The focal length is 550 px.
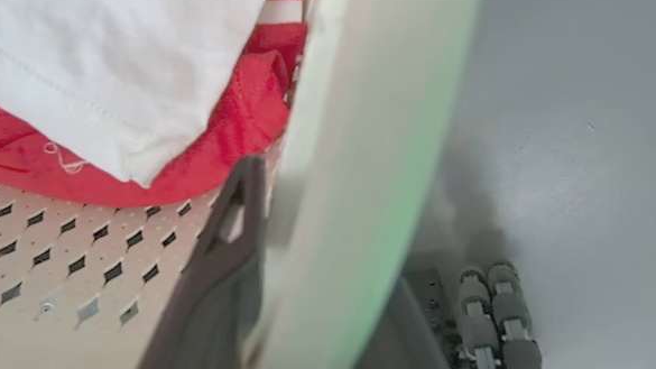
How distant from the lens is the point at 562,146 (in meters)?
0.396

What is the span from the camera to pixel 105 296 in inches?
6.51

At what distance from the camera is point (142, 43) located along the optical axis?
0.503 feet

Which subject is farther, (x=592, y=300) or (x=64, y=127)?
(x=592, y=300)

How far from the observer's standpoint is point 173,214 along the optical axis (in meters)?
0.185

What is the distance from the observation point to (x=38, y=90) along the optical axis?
0.488 ft

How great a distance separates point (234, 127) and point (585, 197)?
12.47 inches

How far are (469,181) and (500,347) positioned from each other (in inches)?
4.76

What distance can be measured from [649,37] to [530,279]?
0.623 feet

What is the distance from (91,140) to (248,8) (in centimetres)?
6.1

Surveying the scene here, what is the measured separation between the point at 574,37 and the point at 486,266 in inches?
7.01

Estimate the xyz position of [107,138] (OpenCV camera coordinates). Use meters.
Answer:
(-0.064, -0.013, 0.153)

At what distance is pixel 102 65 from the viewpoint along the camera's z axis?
0.151 m

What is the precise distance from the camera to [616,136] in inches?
15.28

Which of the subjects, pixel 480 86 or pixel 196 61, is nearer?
pixel 196 61

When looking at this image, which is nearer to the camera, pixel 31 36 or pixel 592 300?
pixel 31 36

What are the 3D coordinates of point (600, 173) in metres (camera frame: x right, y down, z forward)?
(0.187, -0.009, 0.400)

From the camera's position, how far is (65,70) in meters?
0.149

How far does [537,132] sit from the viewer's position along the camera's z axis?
0.395 m

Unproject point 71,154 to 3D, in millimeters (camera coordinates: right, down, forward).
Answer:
(-81, -10, 168)

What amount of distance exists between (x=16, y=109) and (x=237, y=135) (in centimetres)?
6.6
